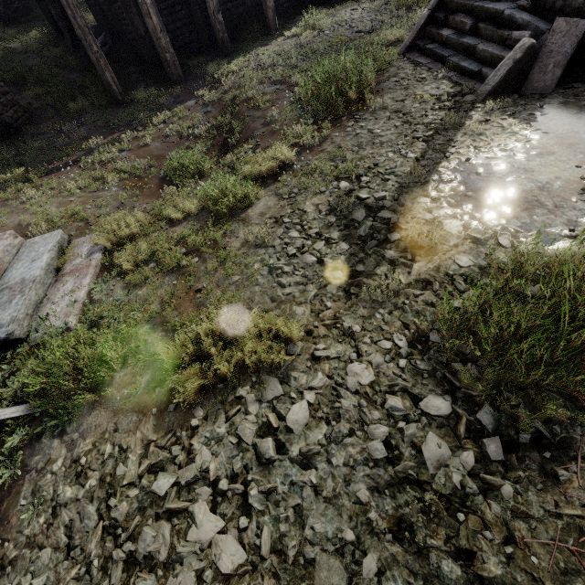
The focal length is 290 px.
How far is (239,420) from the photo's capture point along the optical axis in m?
2.91

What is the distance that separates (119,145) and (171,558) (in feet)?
32.9

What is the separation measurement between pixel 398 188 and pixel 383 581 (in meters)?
4.56

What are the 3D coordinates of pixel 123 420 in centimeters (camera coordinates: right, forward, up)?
(-182, 315, -138)

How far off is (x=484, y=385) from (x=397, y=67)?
27.5 feet

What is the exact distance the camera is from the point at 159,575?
229 centimetres

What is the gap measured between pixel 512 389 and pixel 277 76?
392 inches

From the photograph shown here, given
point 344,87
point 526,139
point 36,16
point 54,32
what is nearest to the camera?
point 526,139

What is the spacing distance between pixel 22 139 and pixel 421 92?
1251cm

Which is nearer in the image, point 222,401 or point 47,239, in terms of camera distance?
point 222,401

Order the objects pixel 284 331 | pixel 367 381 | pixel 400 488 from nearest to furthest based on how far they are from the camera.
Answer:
pixel 400 488 → pixel 367 381 → pixel 284 331

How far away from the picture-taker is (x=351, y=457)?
8.25 ft

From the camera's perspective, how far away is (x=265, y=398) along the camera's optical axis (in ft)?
9.75

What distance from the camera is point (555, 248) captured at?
336 centimetres

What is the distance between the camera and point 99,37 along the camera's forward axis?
1510cm

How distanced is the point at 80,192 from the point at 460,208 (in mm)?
8532

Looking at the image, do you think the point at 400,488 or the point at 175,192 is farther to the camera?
the point at 175,192

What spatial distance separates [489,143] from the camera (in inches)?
190

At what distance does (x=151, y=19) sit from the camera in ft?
33.1

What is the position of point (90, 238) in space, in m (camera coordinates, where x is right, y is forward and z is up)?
(-3.60, 5.23, 0.97)

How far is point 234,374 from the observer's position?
3156 mm

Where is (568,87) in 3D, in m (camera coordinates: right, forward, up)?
(5.04, 5.35, 3.75)
